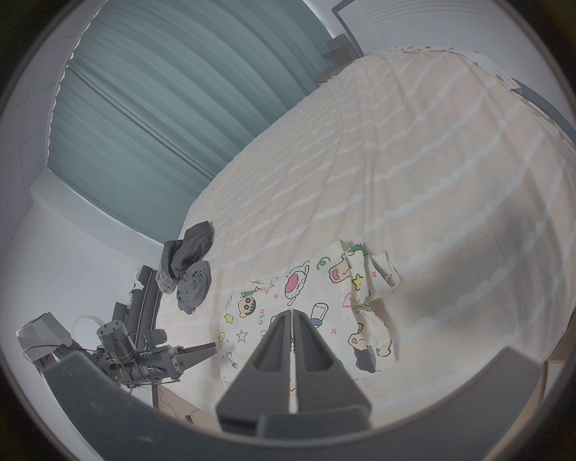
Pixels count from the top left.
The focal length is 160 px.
From the camera's point of view, is the surface at <214, 122> or the surface at <212, 351> farther away? Answer in a sentence. Between the surface at <212, 351> and the surface at <214, 122>, the more distant from the lens is the surface at <214, 122>.
In this image, which is closer: the surface at <172, 126> or the surface at <265, 254>? Answer in a sentence. Of the surface at <265, 254> and the surface at <172, 126>, the one nearer the lens is the surface at <265, 254>.
Checking: how far is the surface at <151, 236> from my camera right now? Answer in a sentence. The distance from the camera to the surface at <151, 236> is 202.7 cm.
Need depth of the surface at <329, 314> from the camera. Answer in a sentence. The distance between the lens and the surface at <329, 314> is 17.8 cm.
Depth to the surface at <218, 366>, please. Answer in a sentence. The distance between the lens and the surface at <218, 366> is 27.2 cm.
Tell me how far it is between the surface at <218, 366> and the surface at <265, 254>. Answer in a sentence. A string stretched from the surface at <218, 366> to the surface at <265, 254> would measure 29.7 cm.
